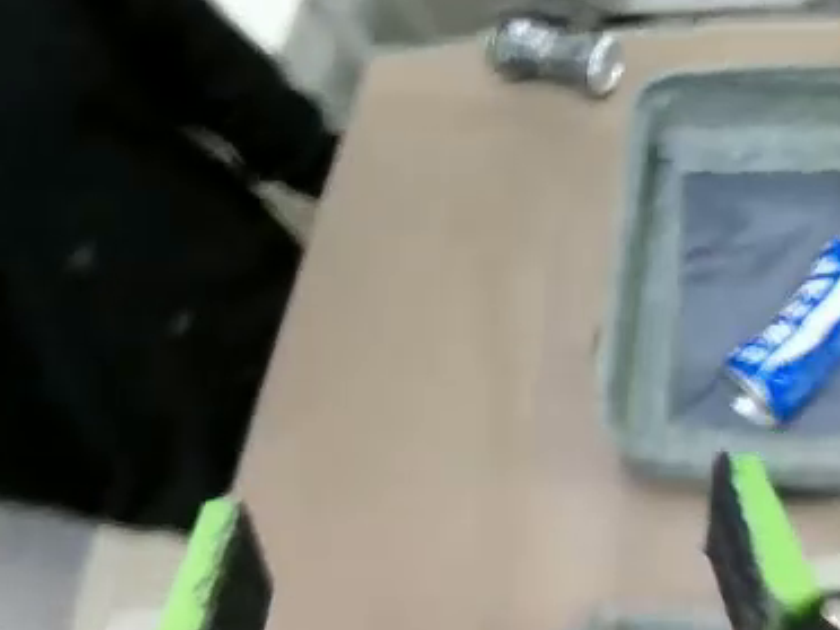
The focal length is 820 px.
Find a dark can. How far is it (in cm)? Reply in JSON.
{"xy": [534, 46], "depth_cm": 68.1}
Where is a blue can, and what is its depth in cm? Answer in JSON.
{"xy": [780, 366], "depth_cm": 47.1}
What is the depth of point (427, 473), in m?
0.584
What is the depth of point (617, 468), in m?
0.533
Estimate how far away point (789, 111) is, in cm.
56.3
